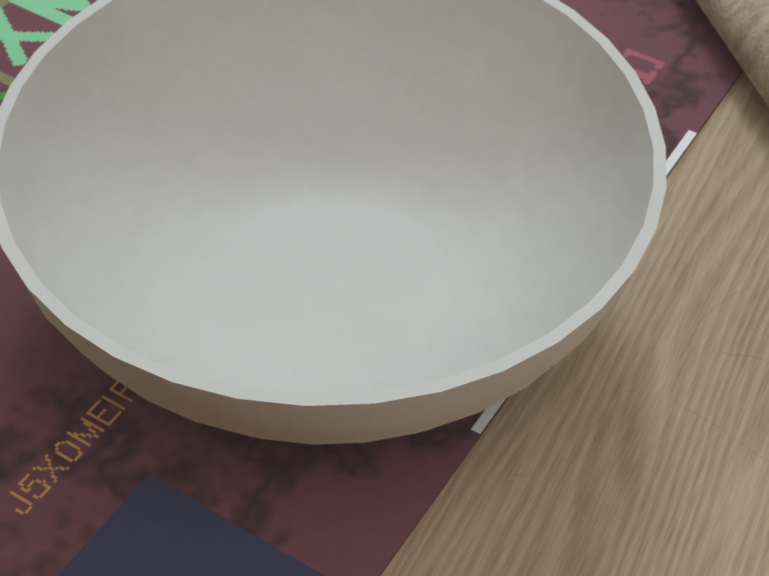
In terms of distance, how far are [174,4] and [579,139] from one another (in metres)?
0.116

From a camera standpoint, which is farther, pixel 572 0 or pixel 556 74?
pixel 572 0

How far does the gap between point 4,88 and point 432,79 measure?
0.134 m

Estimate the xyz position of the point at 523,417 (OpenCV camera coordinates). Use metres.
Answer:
(0.035, 0.033, 0.356)

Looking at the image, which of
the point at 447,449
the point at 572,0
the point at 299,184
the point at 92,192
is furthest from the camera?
the point at 572,0

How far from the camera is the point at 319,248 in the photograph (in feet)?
1.264

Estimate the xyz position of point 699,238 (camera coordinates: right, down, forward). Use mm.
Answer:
(89, -14, 398)

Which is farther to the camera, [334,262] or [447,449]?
[334,262]

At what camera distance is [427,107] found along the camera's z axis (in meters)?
0.402

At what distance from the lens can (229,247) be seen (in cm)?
38.5

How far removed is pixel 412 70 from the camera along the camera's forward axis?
15.85 inches

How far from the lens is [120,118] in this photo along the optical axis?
38.2cm

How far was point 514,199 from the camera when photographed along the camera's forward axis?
386 millimetres

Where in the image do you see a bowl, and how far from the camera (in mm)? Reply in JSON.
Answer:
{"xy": [327, 202], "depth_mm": 397}

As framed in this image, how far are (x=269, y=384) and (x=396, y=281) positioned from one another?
48 mm

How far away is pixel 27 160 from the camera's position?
35.0 cm

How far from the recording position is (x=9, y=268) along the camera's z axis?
15.12 inches

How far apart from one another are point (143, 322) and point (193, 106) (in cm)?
7.1
